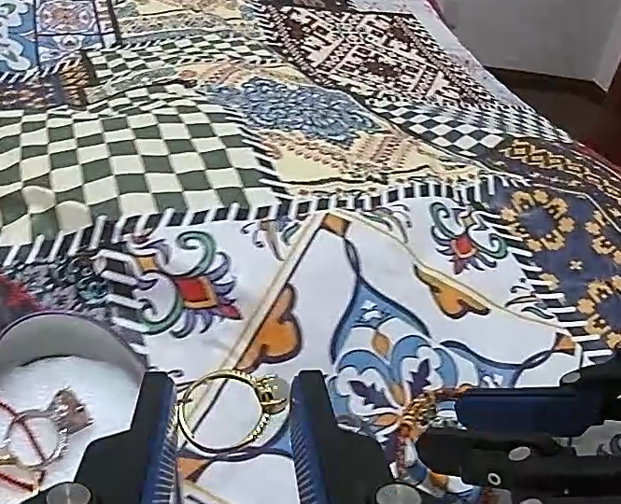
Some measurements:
Between the surface at (181, 399) and the surface at (569, 35), the distance is 226 centimeters.
Of the surface at (587, 109) and the surface at (268, 190), nearest the camera position is the surface at (268, 190).
Measured from the camera, the surface at (63, 36) is 50 centimeters away.
As the crow flies, the surface at (268, 190) to the surface at (587, 109) is 225 centimeters.
The nearer to the camera, of the surface at (610, 47) and the surface at (181, 399), is the surface at (181, 399).
